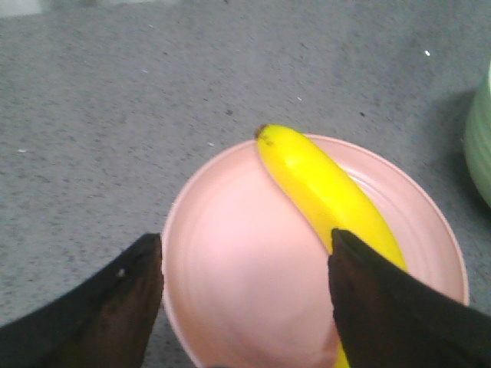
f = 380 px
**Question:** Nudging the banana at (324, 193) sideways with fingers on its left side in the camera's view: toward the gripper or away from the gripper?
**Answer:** away from the gripper

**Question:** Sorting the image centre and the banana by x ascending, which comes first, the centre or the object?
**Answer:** the centre

